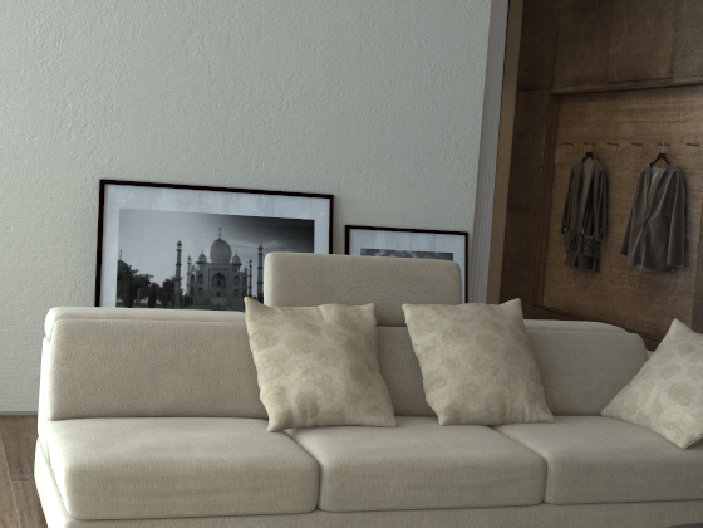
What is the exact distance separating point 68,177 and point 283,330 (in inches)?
72.9

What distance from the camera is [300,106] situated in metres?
5.59

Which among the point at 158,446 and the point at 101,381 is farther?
the point at 101,381

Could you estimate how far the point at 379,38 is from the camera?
5.70 metres

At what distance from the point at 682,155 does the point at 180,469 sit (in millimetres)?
5052

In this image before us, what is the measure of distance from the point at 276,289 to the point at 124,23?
6.19 ft

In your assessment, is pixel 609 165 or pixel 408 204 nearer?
pixel 408 204

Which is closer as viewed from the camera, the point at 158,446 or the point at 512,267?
the point at 158,446

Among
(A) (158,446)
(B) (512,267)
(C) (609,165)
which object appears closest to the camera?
(A) (158,446)

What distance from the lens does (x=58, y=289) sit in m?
5.27

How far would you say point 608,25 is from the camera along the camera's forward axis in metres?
8.03

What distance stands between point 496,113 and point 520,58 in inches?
116

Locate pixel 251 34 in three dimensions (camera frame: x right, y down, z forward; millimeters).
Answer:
(-495, -1136, 5463)

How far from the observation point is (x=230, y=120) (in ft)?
18.0

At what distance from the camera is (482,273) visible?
651 centimetres

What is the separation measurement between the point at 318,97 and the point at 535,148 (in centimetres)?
371

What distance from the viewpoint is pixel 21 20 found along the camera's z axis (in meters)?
5.08

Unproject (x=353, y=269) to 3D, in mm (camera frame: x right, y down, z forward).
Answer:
(6, 20, 4195)

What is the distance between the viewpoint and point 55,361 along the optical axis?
371 cm

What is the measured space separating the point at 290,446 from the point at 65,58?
2.51 metres

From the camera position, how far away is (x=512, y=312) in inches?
169

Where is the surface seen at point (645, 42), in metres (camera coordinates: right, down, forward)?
(2.02, -1.52, 7.60)

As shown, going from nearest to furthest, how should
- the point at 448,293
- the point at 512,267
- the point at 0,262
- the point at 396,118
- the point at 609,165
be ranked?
1. the point at 448,293
2. the point at 0,262
3. the point at 396,118
4. the point at 609,165
5. the point at 512,267
